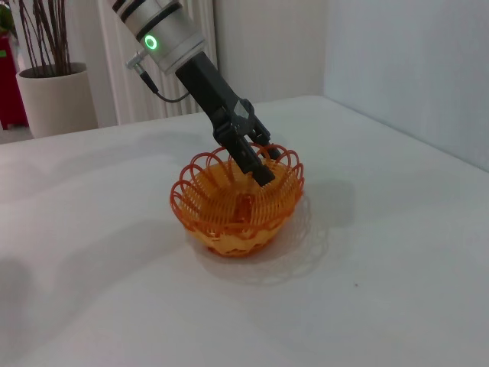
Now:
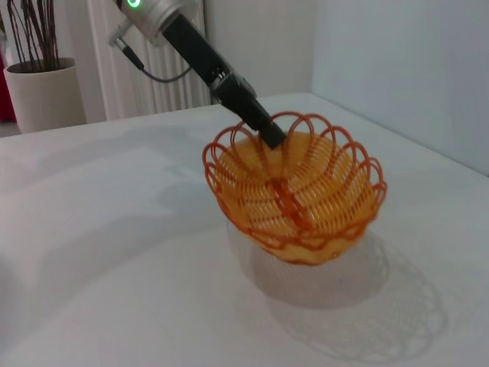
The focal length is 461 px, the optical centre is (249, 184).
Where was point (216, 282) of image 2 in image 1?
[226, 288]
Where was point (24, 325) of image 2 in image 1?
[37, 331]
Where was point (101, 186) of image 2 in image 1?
[112, 191]
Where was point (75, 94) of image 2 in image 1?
[86, 98]
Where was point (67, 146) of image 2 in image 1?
[79, 151]
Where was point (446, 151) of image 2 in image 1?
[457, 154]
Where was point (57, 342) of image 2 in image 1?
[69, 349]
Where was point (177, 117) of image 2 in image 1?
[185, 122]
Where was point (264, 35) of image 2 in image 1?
[273, 38]
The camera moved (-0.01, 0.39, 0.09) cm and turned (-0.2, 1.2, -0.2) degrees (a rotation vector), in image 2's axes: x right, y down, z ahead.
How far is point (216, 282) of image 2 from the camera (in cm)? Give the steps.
Match in image 1: (226, 288)
Lens distortion: small
Without the rotation = (226, 288) rotated by (0.2, -1.2, 0.2) degrees = (216, 286)
Shift in y = 286 - 282 = 4 px, too small to triangulate
Depth ≈ 37.7 cm
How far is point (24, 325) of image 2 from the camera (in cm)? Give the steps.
Match in image 1: (37, 331)
Lens distortion: small
Without the rotation = (37, 331) rotated by (0.2, -1.2, 0.2) degrees = (25, 330)
Shift in y = 330 - 325 = 5 px, too small to triangulate
Depth ≈ 34.1 cm
